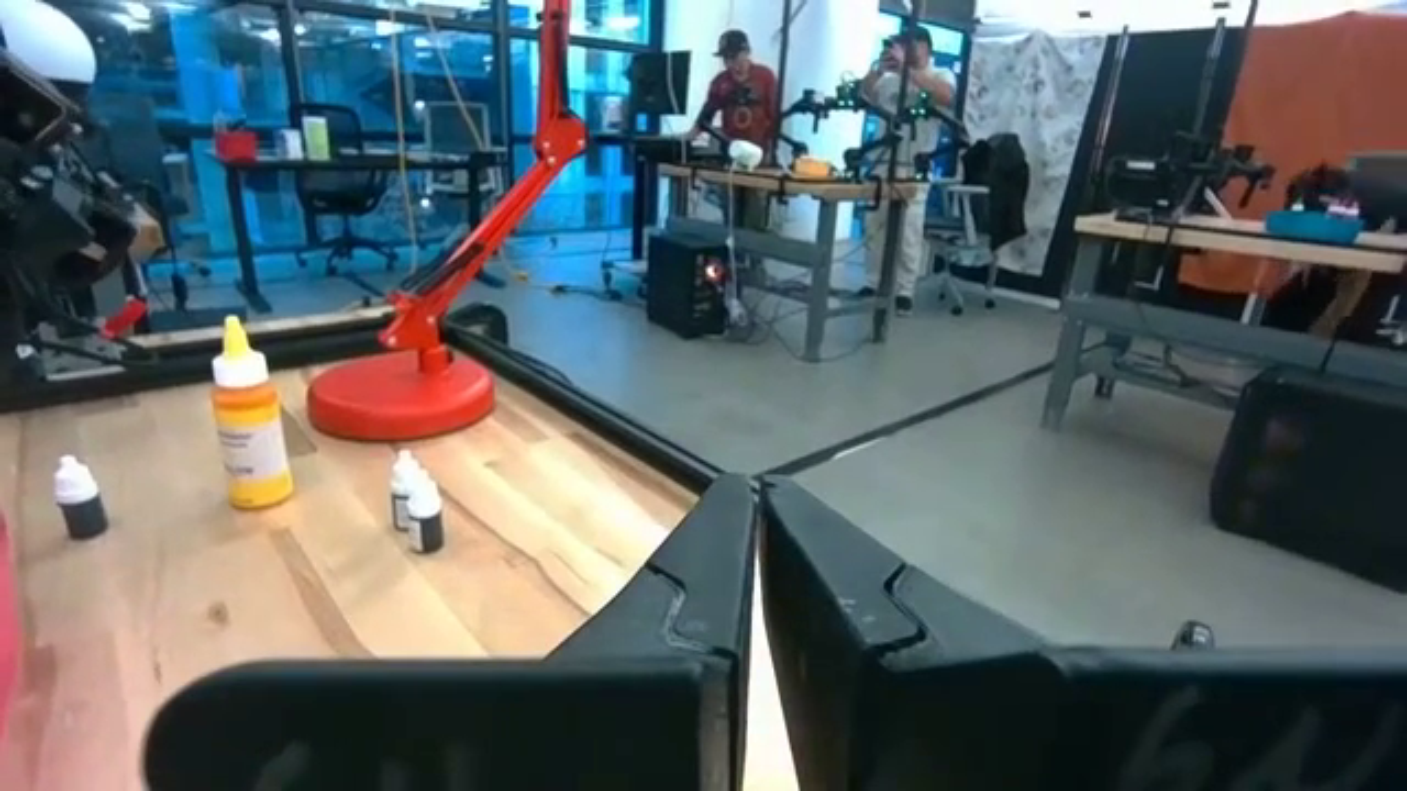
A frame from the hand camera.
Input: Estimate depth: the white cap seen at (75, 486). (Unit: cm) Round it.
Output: The depth is 40 centimeters.
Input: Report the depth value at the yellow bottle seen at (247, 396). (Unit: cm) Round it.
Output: The yellow bottle seen at (247, 396) sits about 43 centimeters away.
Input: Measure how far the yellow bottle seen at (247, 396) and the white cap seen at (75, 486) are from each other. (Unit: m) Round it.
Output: approx 0.10 meters
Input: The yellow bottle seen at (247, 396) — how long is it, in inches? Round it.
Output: I'd guess 5 inches.
